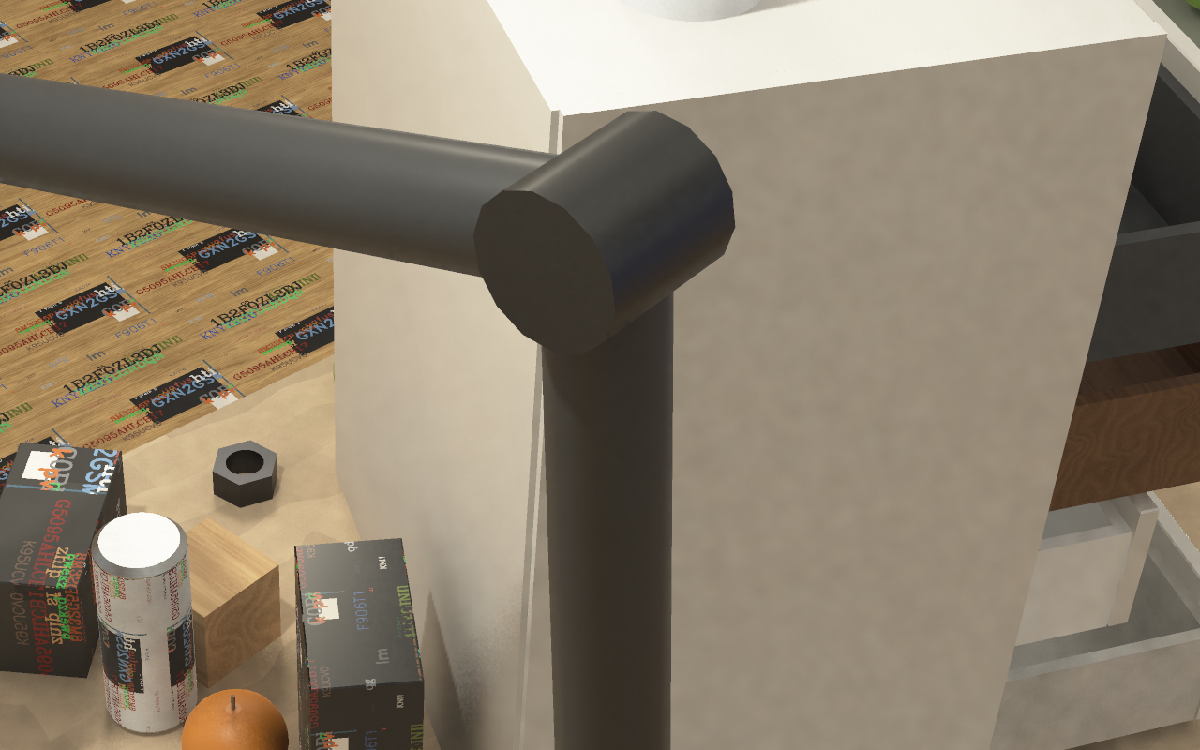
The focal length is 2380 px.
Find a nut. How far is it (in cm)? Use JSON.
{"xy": [245, 463], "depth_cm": 156.5}
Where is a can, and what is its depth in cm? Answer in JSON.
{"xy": [145, 622], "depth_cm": 132.8}
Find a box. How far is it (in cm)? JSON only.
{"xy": [357, 648], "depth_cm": 124.0}
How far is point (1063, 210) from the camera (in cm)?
110.3
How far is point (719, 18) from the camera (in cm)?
104.0
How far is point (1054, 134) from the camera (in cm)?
107.0
